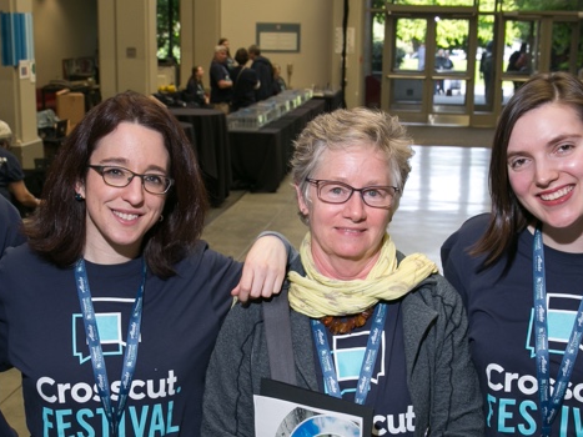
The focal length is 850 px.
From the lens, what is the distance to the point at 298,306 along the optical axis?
1710mm

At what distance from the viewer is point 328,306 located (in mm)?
1667

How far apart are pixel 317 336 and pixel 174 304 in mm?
354

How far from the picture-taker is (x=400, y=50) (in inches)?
750

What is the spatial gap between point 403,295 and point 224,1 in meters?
17.6

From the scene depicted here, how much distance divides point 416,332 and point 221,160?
809 cm

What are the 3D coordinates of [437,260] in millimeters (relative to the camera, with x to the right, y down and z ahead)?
(1184, 339, 6846)

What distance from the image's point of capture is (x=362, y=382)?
1.67 m

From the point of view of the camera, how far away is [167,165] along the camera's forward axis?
1867mm

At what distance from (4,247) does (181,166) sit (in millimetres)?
500

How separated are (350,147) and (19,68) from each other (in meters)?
9.26

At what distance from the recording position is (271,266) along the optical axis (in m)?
1.73

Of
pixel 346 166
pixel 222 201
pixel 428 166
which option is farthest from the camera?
pixel 428 166

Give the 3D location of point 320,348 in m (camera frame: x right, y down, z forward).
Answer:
(0.06, 0.26, 1.70)

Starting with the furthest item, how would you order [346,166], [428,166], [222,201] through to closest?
1. [428,166]
2. [222,201]
3. [346,166]

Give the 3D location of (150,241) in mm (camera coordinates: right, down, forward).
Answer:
(-316, 52, 1923)

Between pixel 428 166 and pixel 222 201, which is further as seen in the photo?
pixel 428 166

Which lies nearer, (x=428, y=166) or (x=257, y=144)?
(x=257, y=144)

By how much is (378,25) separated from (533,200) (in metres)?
17.8

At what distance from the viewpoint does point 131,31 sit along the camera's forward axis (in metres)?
13.8

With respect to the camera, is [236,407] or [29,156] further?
[29,156]

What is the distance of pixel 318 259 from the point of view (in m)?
1.79

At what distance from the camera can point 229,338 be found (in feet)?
5.68
